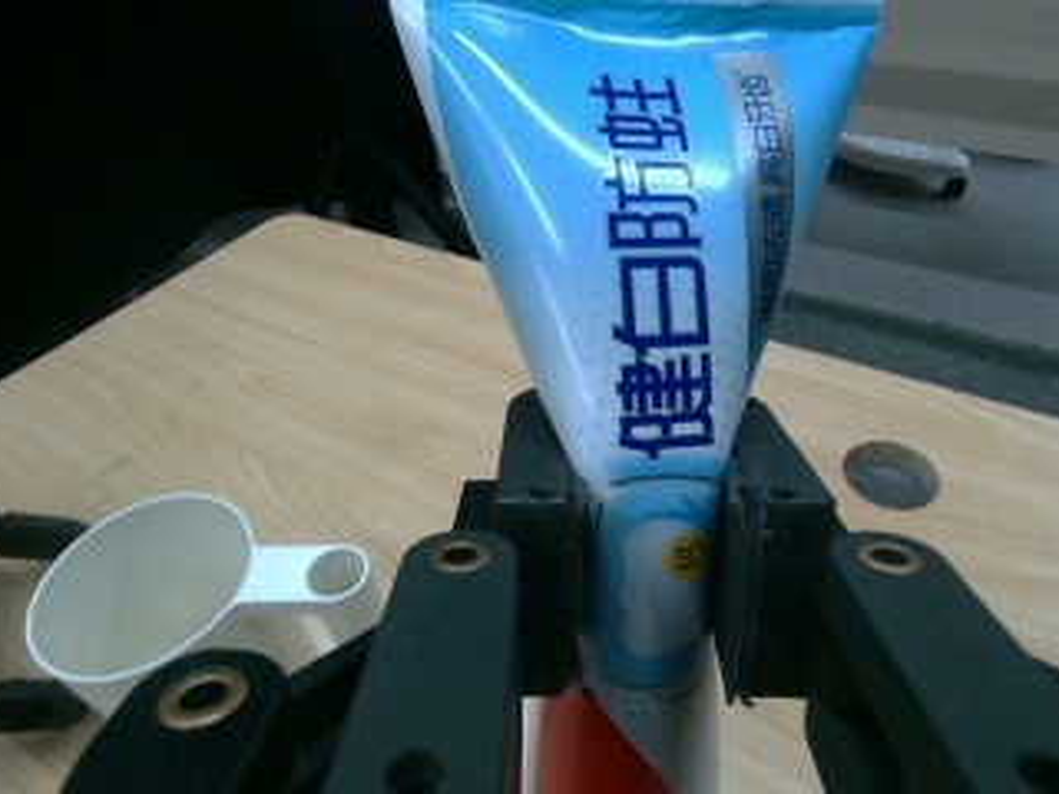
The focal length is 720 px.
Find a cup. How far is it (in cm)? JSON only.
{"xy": [167, 587], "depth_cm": 28.4}
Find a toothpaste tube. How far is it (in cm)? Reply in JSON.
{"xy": [633, 117], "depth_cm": 7.8}
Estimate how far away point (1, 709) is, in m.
0.277
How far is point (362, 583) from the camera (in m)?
0.236
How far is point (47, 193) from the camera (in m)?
1.305
